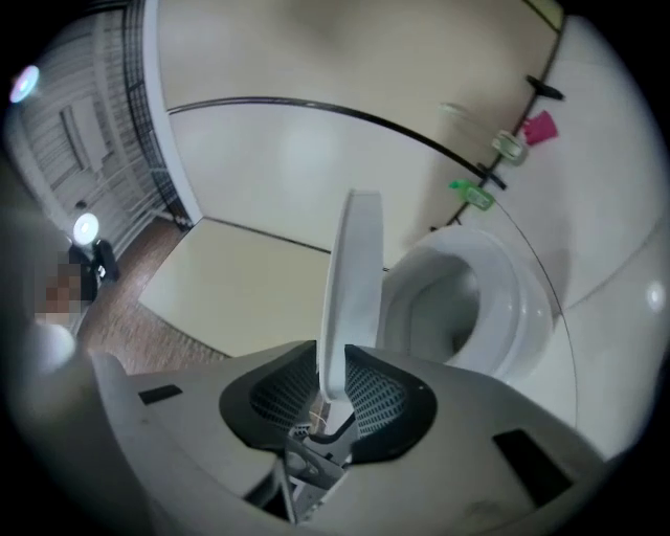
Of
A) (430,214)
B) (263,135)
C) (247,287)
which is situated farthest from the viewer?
(247,287)

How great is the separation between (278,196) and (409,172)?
28.16 inches

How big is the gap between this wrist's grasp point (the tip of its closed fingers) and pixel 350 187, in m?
0.799

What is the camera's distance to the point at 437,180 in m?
0.616

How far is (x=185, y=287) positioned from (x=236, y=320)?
1.429ft

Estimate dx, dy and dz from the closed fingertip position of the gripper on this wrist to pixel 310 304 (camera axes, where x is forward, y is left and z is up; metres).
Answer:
(0.830, 0.119, -0.177)

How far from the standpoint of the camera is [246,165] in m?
0.730

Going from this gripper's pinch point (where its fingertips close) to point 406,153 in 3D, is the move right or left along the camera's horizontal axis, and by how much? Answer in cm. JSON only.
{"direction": "right", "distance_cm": 33.1}

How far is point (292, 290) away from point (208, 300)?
522 millimetres

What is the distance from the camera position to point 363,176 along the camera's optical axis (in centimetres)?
69.4

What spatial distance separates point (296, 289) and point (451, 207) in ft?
3.304

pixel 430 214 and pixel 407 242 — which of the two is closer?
pixel 430 214

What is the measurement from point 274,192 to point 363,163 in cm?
52.3

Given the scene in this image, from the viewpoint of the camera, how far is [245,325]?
787mm

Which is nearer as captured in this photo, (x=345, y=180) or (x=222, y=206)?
(x=345, y=180)

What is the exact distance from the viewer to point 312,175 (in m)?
0.736

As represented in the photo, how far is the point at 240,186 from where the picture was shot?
848 mm

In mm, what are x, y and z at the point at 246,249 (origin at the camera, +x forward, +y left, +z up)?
(1059, 608, 117)

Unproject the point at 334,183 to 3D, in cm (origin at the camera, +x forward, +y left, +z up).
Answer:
(75.4, -1.6, 41.9)

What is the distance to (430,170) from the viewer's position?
1.929 ft

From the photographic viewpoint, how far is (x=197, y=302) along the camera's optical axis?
2.559 feet

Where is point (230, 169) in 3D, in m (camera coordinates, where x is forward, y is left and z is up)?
(0.749, 0.585, 0.566)

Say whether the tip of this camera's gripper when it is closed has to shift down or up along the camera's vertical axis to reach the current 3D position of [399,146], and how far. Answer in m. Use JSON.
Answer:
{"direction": "up", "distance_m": 0.559}

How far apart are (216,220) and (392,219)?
1350mm

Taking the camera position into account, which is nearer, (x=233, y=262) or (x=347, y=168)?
(x=347, y=168)

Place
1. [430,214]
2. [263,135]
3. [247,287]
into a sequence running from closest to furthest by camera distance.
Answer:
[263,135]
[430,214]
[247,287]

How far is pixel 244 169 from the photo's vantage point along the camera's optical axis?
746mm
